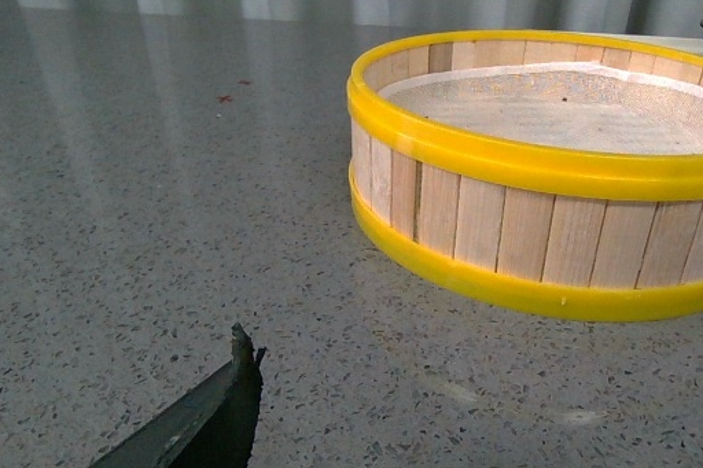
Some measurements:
Prompt: How far should I advance the hand so its fingertips are level with the yellow-rimmed wooden steamer basket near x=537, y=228 in cm?
Response: 9.9 centimeters.

Prompt: Based on this wrist cam shot, is the yellow-rimmed wooden steamer basket left of where the TCP is now? Reply YES or NO.
Response: NO.

